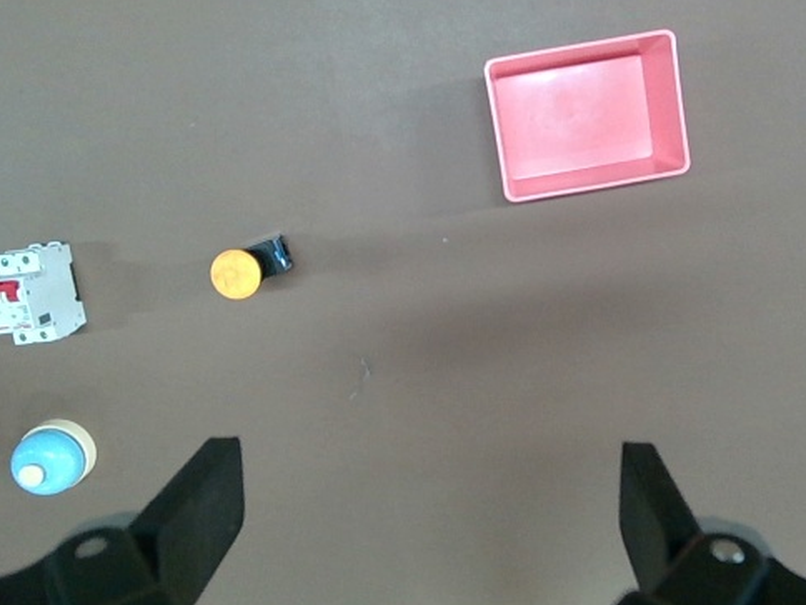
The planar move that aligns the end effector with the pink bin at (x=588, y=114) is 0.11 meters to the right and 0.11 meters up.
The sideways correction needed to align the end effector with the yellow button is 0.17 meters to the left.
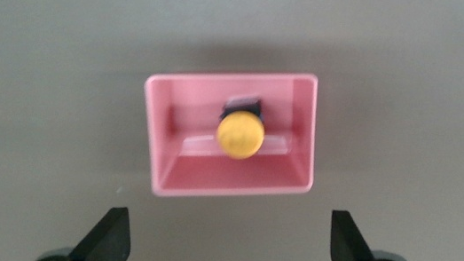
The sideways correction needed to align the end effector with the pink bin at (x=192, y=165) is 0.05 meters to the left.
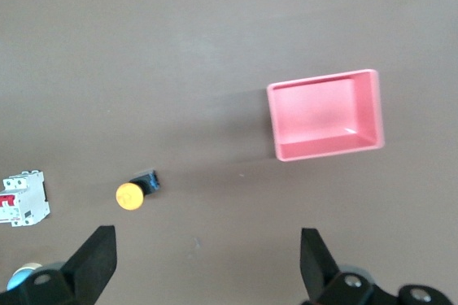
The sideways correction needed to align the end effector with the pink bin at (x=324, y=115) is 0.16 meters to the right.
